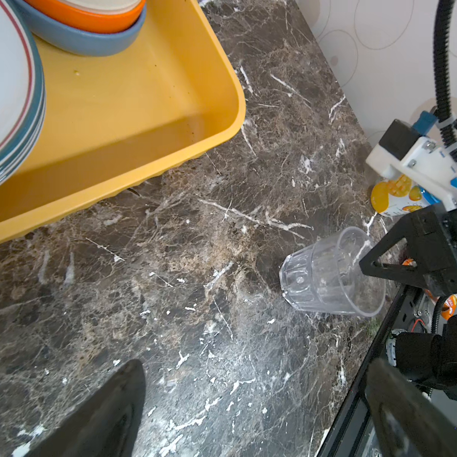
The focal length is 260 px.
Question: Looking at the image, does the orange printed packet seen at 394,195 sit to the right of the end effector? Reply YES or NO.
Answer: YES

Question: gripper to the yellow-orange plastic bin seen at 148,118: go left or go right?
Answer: left

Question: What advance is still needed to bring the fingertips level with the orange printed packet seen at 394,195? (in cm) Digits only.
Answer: 34.5

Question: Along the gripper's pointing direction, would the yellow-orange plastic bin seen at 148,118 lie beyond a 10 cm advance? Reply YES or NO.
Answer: YES

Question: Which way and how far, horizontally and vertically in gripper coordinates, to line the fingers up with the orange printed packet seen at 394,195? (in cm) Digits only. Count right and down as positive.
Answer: [23.7, 5.9]

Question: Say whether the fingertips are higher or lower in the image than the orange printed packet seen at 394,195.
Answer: lower

